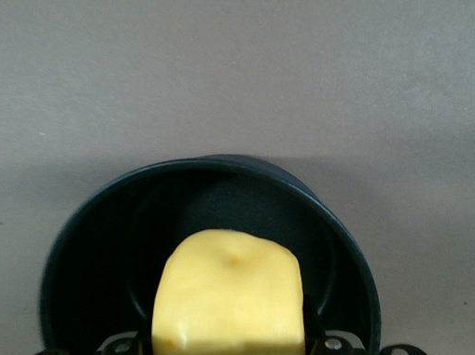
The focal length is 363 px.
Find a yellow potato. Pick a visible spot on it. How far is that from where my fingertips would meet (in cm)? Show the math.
Where the fingertips would meet: at (237, 311), depth ≈ 16.4 cm
Yellow potato: at (230, 314), depth ≈ 11.2 cm
Ahead = object depth - fingertip depth = 11.2 - 16.4 = -5.2 cm
Right of the fingertips ≈ 0.1 cm
Down from the fingertips ≈ -1.8 cm
Straight-line distance = sqrt(ahead^2 + right^2 + down^2) = sqrt((-5.2)^2 + 0.1^2 + (-1.8)^2) = 5.5 cm
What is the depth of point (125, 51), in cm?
24.2
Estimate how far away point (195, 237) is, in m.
0.14
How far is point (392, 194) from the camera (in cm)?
24.6
